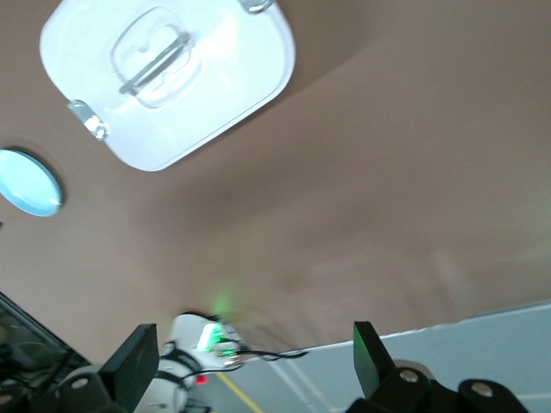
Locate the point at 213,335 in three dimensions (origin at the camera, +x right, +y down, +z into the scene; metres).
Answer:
(-0.181, 0.365, 0.944)

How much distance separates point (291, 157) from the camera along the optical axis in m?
0.633

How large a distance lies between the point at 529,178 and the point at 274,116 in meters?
0.447

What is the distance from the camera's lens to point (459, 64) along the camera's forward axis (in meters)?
0.487

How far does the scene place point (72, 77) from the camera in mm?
468

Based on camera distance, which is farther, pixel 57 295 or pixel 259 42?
pixel 57 295

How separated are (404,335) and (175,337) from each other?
2.000 feet

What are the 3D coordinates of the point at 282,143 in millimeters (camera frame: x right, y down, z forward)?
(10, -120, 621)

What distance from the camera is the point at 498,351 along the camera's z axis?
0.793 m

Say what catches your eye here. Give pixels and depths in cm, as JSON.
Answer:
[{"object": "box", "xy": [168, 73], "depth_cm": 43.9}]

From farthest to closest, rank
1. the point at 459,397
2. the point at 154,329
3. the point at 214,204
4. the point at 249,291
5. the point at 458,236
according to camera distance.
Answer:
1. the point at 249,291
2. the point at 214,204
3. the point at 458,236
4. the point at 154,329
5. the point at 459,397

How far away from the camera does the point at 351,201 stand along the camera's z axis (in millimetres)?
656

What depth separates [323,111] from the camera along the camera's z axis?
1.876 ft

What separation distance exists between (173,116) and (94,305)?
0.896m

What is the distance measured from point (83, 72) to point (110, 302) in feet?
2.689

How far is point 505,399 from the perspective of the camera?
0.091 metres

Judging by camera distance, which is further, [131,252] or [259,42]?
[131,252]

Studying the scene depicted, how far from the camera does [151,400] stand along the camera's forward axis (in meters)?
0.752
